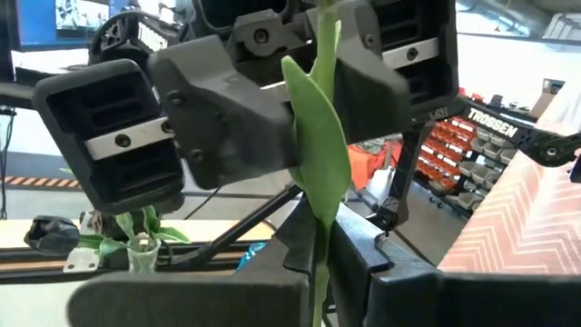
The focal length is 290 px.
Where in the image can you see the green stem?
(320, 280)

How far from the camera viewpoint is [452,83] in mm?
146

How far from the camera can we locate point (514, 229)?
169.0 centimetres

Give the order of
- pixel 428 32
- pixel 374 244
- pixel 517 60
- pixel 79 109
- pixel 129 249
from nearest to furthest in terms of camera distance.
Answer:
pixel 374 244 → pixel 79 109 → pixel 428 32 → pixel 129 249 → pixel 517 60

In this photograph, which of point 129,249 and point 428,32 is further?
point 129,249

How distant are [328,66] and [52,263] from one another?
638mm

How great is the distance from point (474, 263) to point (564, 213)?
587 millimetres

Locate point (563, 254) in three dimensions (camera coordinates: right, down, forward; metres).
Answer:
(1.342, 0.438, 1.448)

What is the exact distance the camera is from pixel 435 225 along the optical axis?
293.6cm

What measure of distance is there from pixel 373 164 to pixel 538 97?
74.74 inches

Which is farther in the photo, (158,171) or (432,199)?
(432,199)

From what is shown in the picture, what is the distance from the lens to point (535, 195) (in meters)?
1.615

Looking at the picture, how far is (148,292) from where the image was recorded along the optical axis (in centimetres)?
3.5

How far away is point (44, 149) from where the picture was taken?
7.847 feet

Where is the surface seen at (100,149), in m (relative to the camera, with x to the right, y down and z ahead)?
(-0.084, -0.007, 0.128)

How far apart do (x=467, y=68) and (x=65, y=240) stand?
530.3 centimetres

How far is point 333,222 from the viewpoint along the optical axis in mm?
89

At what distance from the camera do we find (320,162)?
8.5 centimetres
